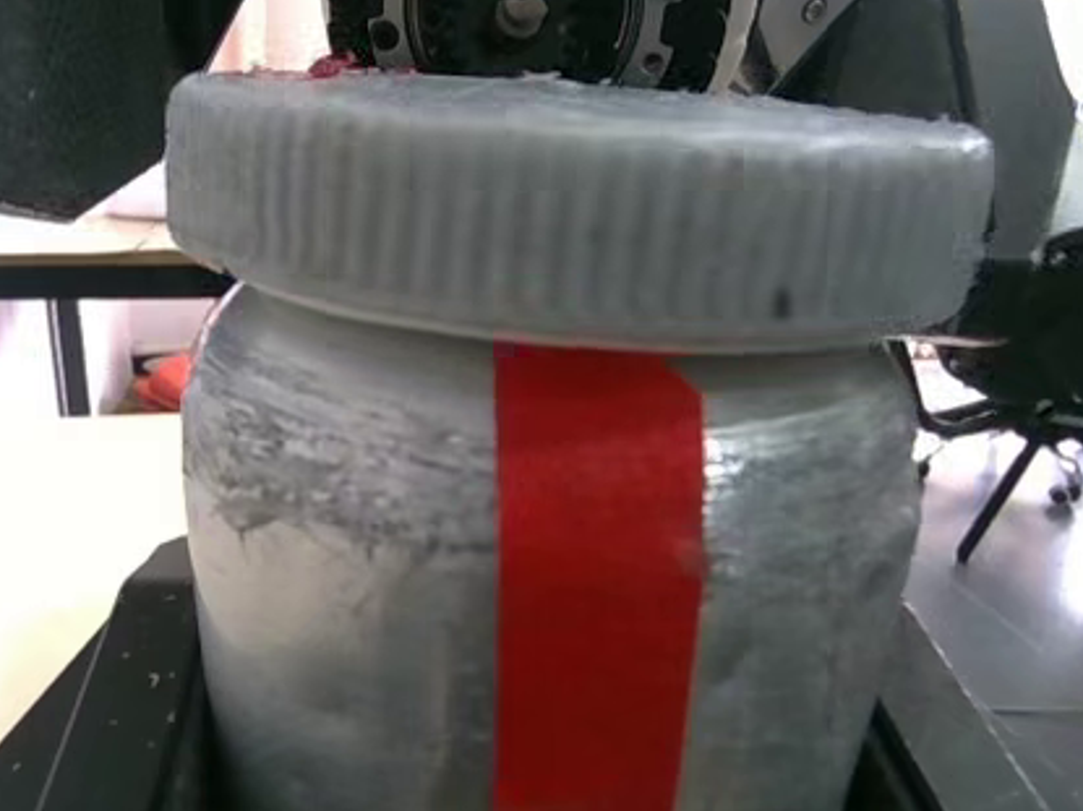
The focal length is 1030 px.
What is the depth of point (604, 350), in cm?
5.5
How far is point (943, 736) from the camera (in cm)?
6.3
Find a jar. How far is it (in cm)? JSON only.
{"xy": [538, 721], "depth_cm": 5.7}
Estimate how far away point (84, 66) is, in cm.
9.1
